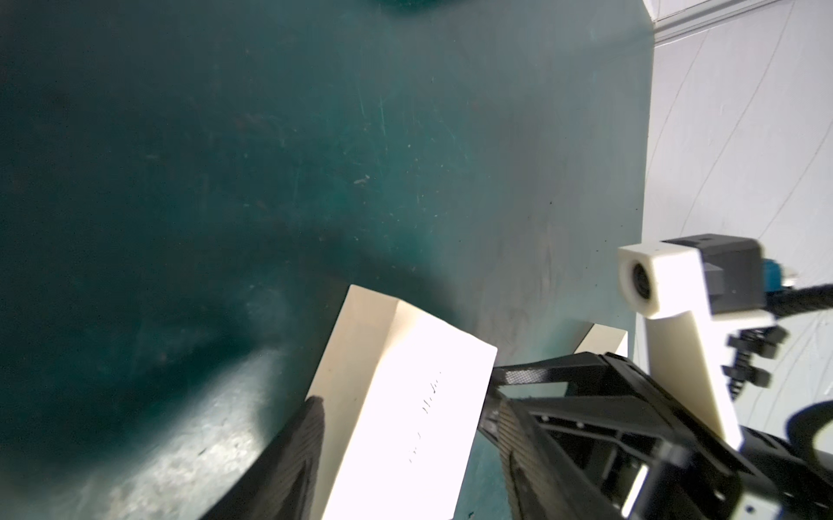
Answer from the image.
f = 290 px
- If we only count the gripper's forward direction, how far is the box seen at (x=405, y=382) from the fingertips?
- 15 millimetres.
